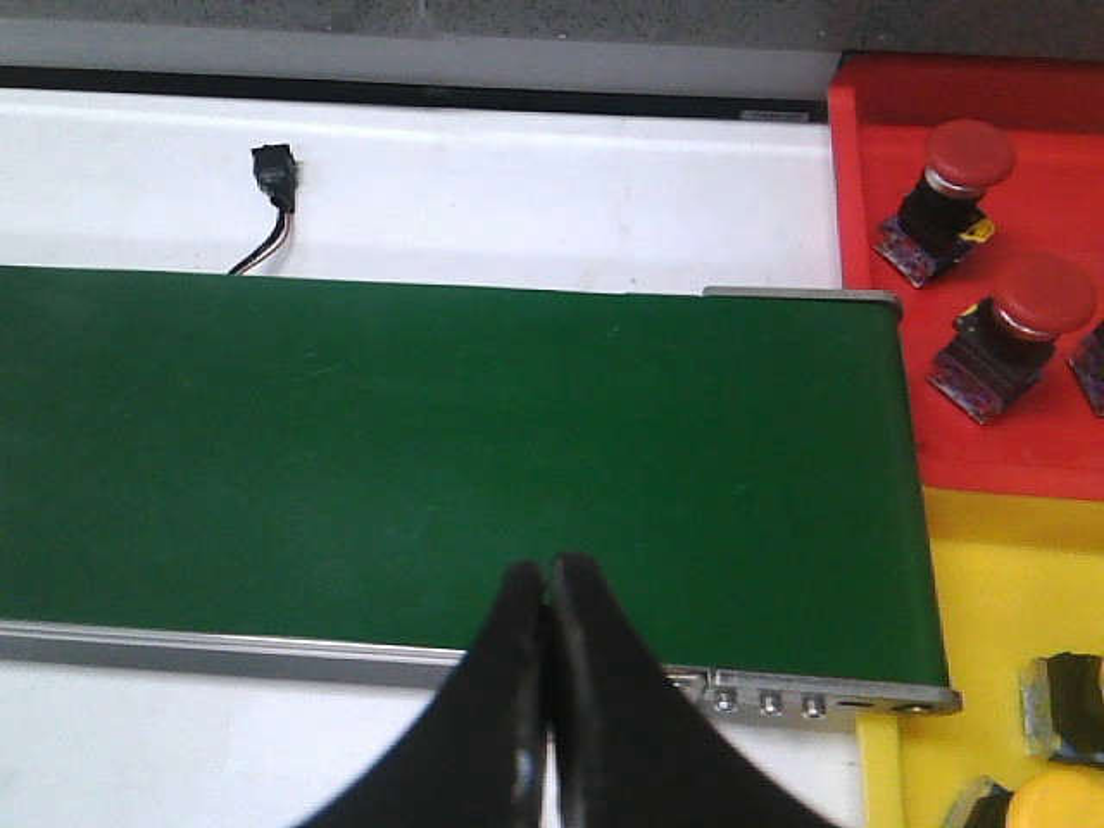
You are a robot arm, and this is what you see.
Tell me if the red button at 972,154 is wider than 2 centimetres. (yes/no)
Yes.
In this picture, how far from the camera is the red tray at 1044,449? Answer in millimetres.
It's about 375 millimetres away.
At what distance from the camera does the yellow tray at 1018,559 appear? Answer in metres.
Depth: 0.352 metres.
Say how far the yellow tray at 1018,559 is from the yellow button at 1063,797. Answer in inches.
Estimated: 4.9 inches.
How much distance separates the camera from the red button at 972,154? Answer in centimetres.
Somewhere near 36.2 centimetres.
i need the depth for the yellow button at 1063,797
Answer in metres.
About 0.247 metres from the camera.
